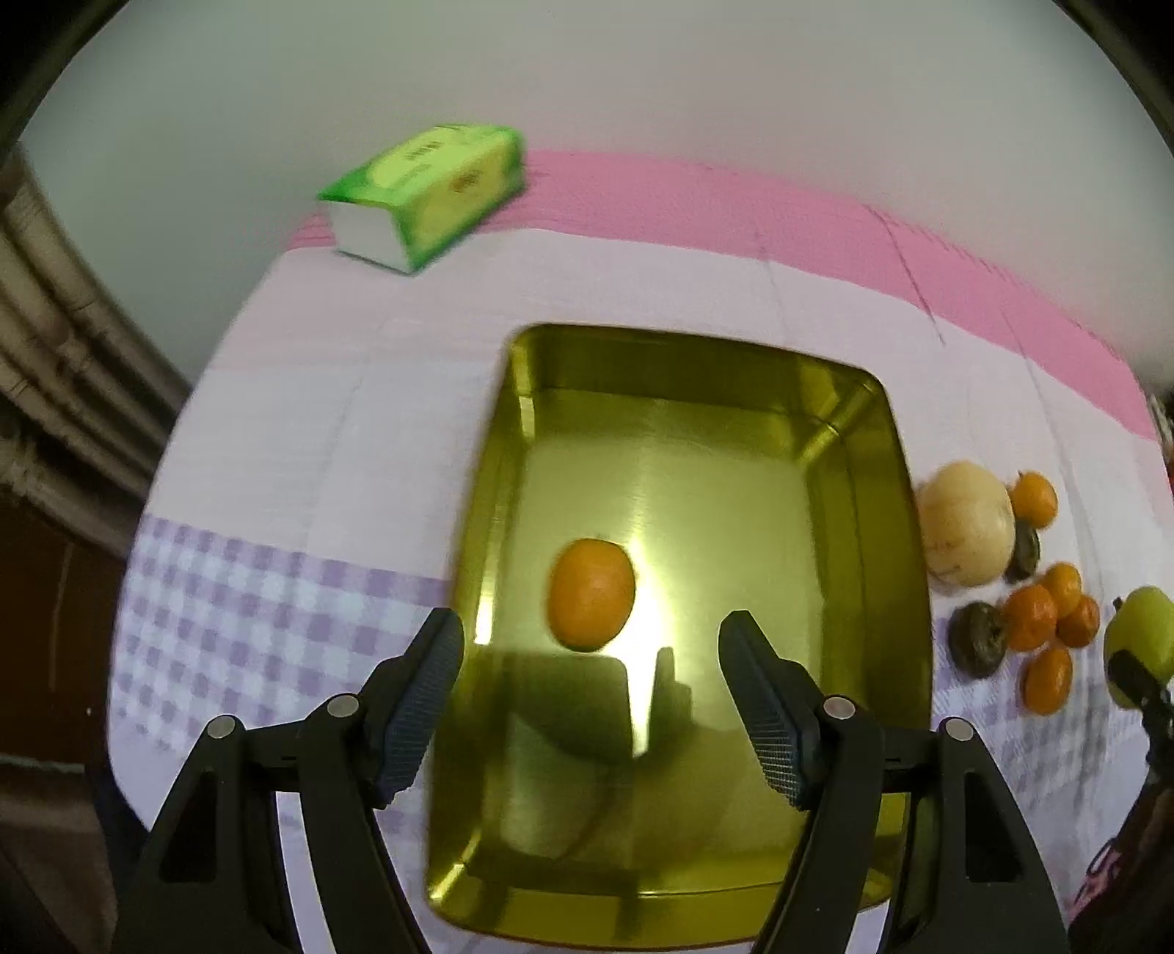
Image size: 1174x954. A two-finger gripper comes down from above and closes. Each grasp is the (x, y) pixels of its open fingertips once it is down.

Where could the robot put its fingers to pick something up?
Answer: [[524, 599], [657, 604]]

